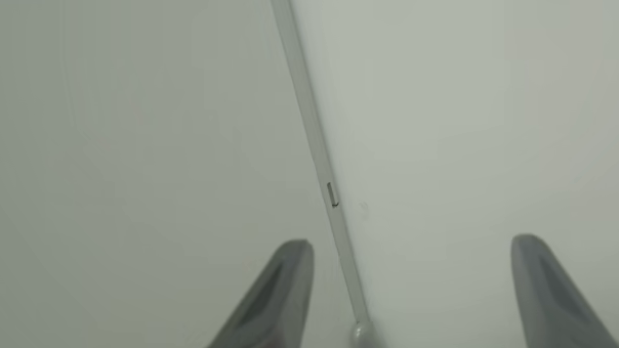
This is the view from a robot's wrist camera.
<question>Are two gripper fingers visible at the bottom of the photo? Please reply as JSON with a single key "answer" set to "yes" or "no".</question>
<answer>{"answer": "yes"}</answer>
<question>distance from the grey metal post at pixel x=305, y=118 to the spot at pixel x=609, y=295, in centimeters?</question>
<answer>42.7 cm</answer>
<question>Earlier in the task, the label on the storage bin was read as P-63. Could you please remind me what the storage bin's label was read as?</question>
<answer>P-63</answer>
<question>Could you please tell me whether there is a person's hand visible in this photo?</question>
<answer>No, there isn't.</answer>
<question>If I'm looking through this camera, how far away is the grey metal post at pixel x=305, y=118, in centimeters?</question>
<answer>65.7 cm</answer>
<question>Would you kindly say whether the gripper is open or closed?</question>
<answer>The gripper is open, with its two fingers spread well apart.</answer>
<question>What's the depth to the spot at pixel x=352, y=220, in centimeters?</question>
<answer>72.2 cm</answer>
